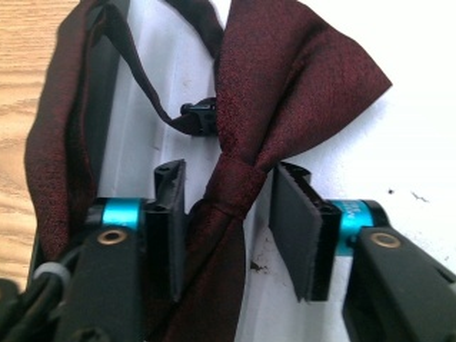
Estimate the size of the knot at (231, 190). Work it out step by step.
Real size ~ 1.4 cm
Opposite edges: (223, 210), (244, 163)
Size in the image = sqrt((244 - 223)**2 + (210 - 163)**2) = 51 px
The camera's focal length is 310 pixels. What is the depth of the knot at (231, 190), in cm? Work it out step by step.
Distance from the camera = focal length * real size / size in the image = 310 * 1.4 / 51 = 8.5 cm
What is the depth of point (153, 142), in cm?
12.5
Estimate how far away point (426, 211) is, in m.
0.10
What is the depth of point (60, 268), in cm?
6.2
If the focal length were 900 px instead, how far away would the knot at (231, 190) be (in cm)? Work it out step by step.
Distance from the camera = focal length * real size / size in the image = 900 * 1.4 / 51 = 24.7 cm
